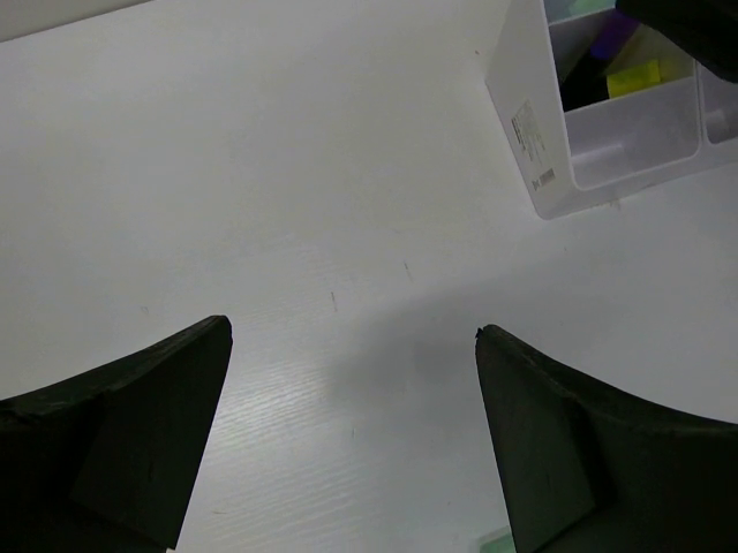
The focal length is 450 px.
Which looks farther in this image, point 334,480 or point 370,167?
point 370,167

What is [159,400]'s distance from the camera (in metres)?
0.102

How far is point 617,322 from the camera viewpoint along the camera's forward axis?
35.6cm

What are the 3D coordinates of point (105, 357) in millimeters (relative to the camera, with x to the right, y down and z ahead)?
(-210, 61, 359)

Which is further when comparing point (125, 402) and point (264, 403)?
point (264, 403)

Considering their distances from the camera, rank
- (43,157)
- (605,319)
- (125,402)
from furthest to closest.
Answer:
(43,157) → (605,319) → (125,402)

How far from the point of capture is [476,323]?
14.10 inches

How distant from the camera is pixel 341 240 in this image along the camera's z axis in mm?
373

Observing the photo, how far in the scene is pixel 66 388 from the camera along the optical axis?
0.087m

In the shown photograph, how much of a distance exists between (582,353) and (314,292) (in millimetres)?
217

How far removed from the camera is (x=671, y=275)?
0.362 metres

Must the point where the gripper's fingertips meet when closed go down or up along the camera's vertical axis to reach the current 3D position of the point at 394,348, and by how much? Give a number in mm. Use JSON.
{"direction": "down", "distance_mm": 36}

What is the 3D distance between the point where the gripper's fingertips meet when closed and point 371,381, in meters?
0.211

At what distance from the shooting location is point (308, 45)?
40.6 centimetres

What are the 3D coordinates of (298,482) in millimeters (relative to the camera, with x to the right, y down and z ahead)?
(-53, 151, 339)

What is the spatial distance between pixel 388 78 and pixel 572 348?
276 millimetres

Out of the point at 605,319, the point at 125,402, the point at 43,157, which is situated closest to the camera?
the point at 125,402

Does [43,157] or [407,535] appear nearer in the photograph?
[407,535]

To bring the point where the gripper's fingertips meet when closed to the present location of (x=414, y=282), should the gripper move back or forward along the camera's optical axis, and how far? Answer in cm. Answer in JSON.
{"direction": "forward", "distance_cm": 21.6}

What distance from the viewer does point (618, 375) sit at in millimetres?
349

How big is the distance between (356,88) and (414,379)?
0.255 metres

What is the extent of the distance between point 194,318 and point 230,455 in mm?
110

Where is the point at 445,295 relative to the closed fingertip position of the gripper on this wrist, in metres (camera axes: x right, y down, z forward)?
(0.067, -0.005, 0.213)

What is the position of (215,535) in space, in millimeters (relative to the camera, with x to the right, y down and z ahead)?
(-114, 189, 333)

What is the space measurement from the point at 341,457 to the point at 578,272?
0.778 ft

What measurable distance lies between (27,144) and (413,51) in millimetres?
351

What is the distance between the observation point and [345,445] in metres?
0.343
